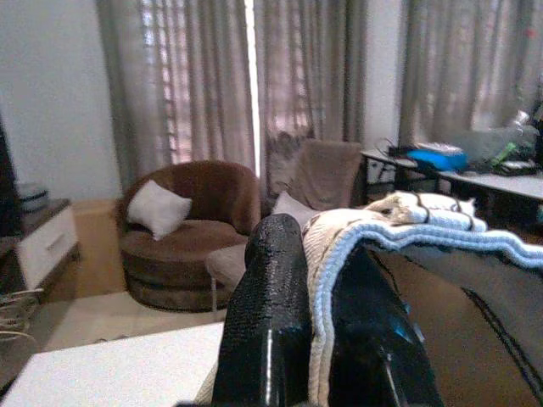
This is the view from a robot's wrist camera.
Checking: how far is the spot at (329, 260) from my camera right now? (Unit: metres) No need to be exact. -> about 0.06 m
Estimate the camera's range to the spot at (422, 228). (Unit: metres) No need to be exact. -> about 0.07 m
quick check: the spot at (115, 392) or the spot at (490, 260) closer to cam? -> the spot at (490, 260)
If you measured from the camera, would the spot at (484, 249) or the spot at (35, 365) be closer? -> the spot at (484, 249)
The spot at (480, 301) is how far from the camera? (Unit: metres) No need to be exact. -> about 0.08 m
